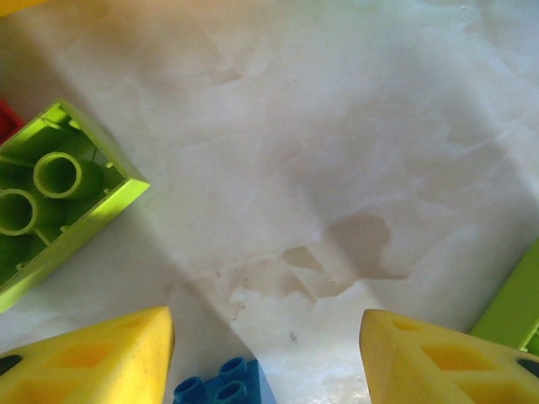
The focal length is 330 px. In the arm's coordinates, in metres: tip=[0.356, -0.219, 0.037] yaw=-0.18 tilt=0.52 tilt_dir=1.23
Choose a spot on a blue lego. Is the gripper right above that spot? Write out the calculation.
Blue lego: at (240, 383)
Where the gripper would land: (260, 305)
Offset right in the picture ≈ -0.007 m
Offset up in the picture ≈ -0.021 m
Picture right, in the arm's axes = (cos(yaw), sin(yaw)) = (cos(-0.18), sin(-0.18)) = (0.984, -0.179)
Picture up, in the arm's axes = (-sin(yaw), cos(yaw)) = (0.179, 0.984)
Move = offset right × picture right + offset up × picture up = -0.007 × (0.984, -0.179) + (-0.021) × (0.179, 0.984) = (-0.011, -0.019) m
Goal = tip + move = (0.356, -0.219) + (-0.011, -0.019) = (0.345, -0.238) m
Distance to move = √((-0.011)² + (-0.019)²) = 0.022 m
Lined up (within 0.02 m)? 0.022 ≥ 0.02, so no
